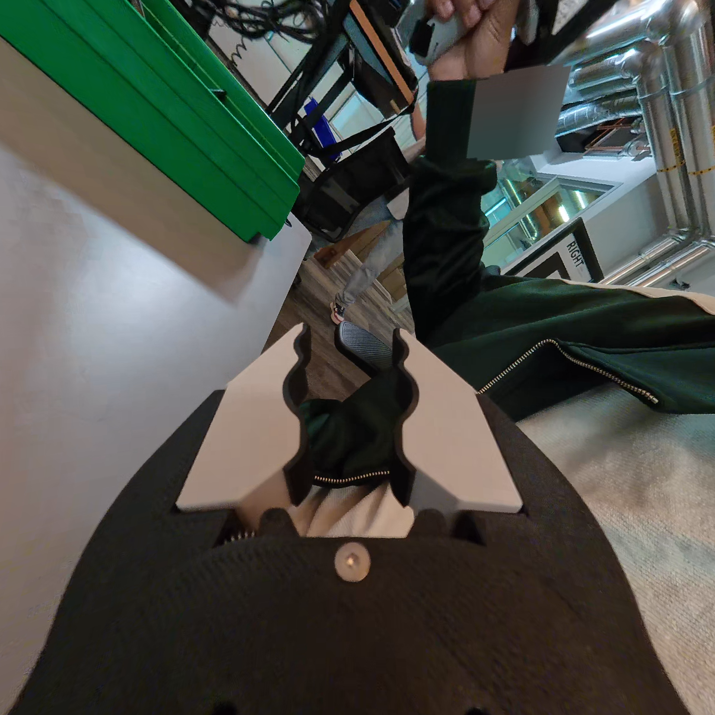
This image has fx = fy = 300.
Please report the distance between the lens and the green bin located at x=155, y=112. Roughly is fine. 12 in
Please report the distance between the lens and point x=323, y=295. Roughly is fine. 101 in
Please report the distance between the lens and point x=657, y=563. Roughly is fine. 6 in
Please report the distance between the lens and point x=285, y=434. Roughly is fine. 3 in
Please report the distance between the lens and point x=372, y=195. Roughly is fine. 73 in
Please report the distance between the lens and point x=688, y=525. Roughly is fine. 6 in
